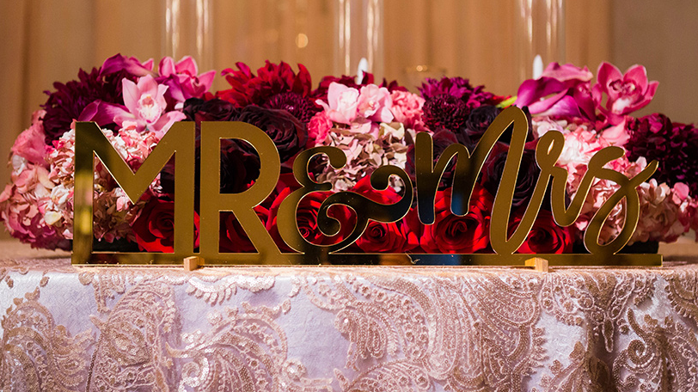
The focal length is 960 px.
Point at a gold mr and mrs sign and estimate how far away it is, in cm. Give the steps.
Pixel: (355, 201)
Edge pixels: (76, 192), (639, 205)
Span in the image = sqrt((639 - 76)^2 + (205 - 192)^2) = 563 px
Real span ≈ 55.7 cm
Distance = focal length * real span / span in the image = 960 * 55.7 / 563 = 95.0 cm
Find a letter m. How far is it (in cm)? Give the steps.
Pixel: (132, 185)
Edge pixels: (74, 195), (192, 173)
Span in the image = sqrt((192 - 74)^2 + (195 - 173)^2) = 120 px
Real span ≈ 11.9 cm
Distance = focal length * real span / span in the image = 960 * 11.9 / 120 = 95.2 cm
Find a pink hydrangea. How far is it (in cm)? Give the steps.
Pixel: (55, 193)
Edge pixels: (0, 219), (158, 140)
Span in the image = sqrt((158 - 0)^2 + (219 - 140)^2) = 177 px
Real span ≈ 18.2 cm
Distance = focal length * real span / span in the image = 960 * 18.2 / 177 = 98.7 cm
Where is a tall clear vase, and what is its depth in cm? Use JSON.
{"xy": [358, 3], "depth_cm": 130.7}
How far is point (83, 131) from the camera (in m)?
0.94
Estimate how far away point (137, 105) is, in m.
1.02
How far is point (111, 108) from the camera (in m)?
1.01
